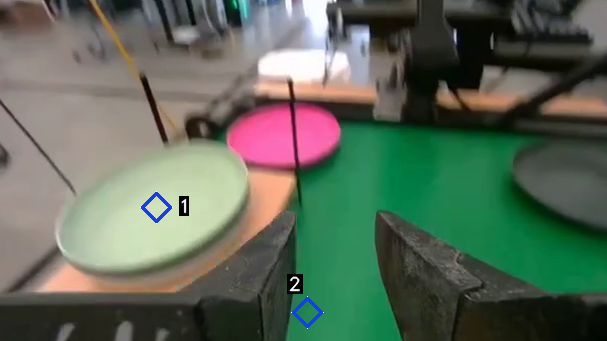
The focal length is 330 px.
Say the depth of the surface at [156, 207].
363 mm
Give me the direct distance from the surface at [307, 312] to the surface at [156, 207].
199 mm
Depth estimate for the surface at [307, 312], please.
327 mm
